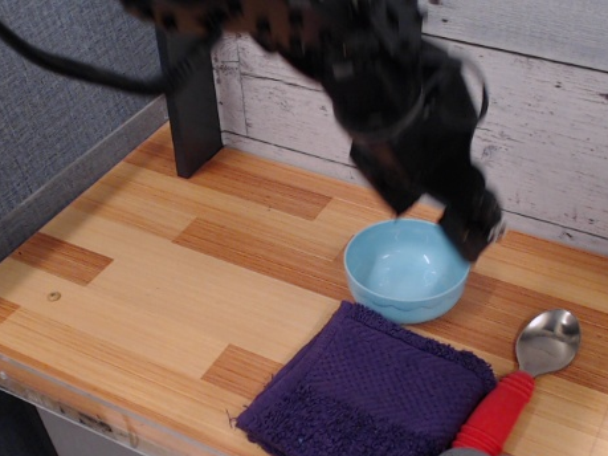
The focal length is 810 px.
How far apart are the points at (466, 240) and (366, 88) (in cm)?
9.8
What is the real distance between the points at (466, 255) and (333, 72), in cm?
12.7
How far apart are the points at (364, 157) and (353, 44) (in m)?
0.10
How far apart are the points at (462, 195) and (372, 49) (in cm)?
8.4
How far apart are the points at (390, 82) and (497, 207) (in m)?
0.10
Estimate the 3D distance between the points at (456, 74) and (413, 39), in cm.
3.4
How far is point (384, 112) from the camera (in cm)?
33.6
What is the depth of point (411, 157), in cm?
36.2
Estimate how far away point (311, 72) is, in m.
0.33
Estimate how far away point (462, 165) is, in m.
0.37
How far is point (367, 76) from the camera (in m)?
0.32
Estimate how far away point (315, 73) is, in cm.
31.9
